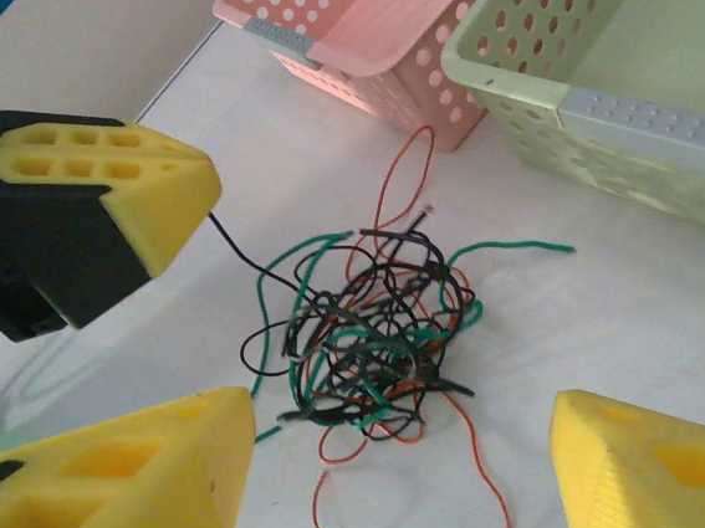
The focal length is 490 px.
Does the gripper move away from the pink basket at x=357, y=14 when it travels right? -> yes
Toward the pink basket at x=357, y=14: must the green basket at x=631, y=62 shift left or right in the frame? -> left
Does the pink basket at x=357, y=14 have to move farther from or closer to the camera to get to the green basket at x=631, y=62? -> closer
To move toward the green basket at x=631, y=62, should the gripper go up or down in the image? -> up
